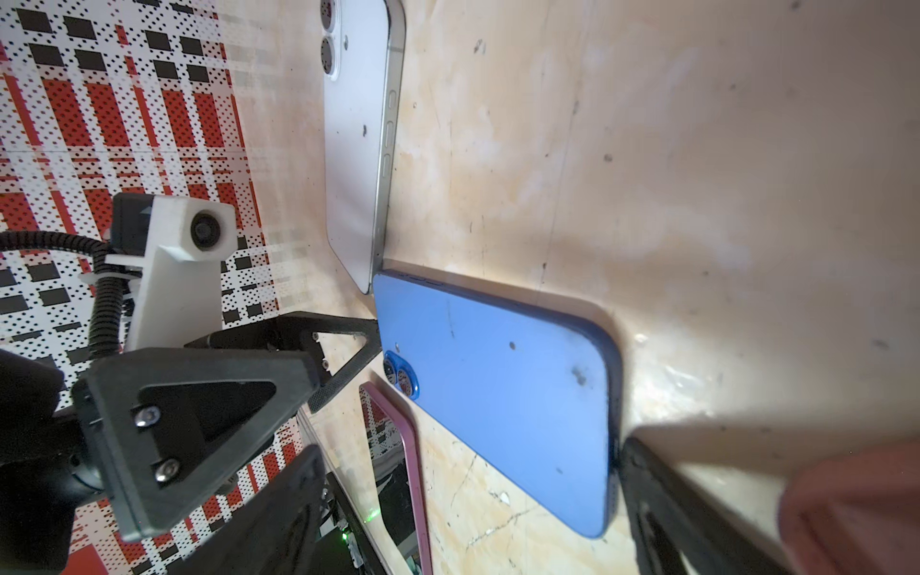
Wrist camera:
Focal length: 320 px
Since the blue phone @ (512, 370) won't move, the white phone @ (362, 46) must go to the right in the image to meet it.
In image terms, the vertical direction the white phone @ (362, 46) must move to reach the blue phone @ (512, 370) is down.
